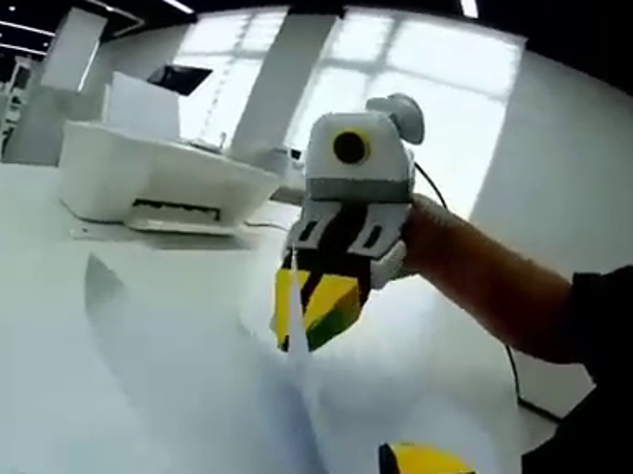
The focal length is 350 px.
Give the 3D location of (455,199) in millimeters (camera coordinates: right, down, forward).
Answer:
(1034, -306, 2469)

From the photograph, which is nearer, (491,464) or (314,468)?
(314,468)

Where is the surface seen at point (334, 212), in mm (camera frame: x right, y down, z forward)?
(13, -18, 248)

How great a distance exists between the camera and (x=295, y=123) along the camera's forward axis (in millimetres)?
3128

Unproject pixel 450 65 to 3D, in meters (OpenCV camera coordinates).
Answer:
(1.084, -1.469, 2.510)

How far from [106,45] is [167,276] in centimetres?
730.2

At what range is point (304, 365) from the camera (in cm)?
15.8

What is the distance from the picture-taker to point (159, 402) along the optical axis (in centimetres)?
19.3

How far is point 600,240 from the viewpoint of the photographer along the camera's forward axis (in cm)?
191.0

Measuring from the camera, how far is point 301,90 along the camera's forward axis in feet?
10.18

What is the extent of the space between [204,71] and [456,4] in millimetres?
2288

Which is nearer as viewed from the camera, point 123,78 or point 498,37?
point 123,78

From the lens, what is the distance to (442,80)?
8.341ft

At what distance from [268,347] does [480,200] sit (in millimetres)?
2443

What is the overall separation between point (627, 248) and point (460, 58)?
1.99m

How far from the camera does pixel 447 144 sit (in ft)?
8.24

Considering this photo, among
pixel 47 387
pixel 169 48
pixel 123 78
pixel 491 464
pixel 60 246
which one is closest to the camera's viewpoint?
pixel 47 387

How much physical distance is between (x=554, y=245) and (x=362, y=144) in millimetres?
2512

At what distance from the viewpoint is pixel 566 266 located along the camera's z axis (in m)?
2.04

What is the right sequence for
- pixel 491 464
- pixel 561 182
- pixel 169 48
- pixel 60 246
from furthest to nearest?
pixel 169 48 → pixel 561 182 → pixel 60 246 → pixel 491 464

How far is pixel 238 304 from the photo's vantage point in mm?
393

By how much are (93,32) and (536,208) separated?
6196 mm

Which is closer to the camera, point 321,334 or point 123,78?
point 321,334
